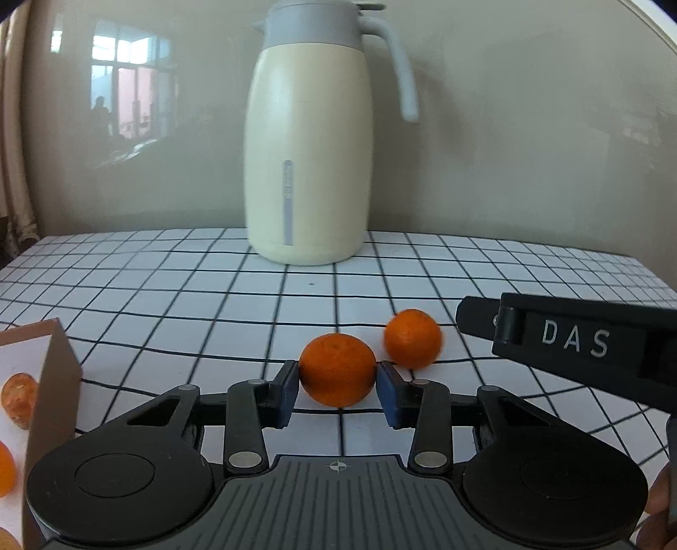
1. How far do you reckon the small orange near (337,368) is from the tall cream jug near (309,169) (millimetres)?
189mm
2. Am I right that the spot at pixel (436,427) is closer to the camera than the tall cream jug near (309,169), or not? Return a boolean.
true
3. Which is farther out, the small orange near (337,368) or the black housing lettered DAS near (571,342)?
the small orange
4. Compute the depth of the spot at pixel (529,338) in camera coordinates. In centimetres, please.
7.4cm
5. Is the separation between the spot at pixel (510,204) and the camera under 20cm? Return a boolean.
false
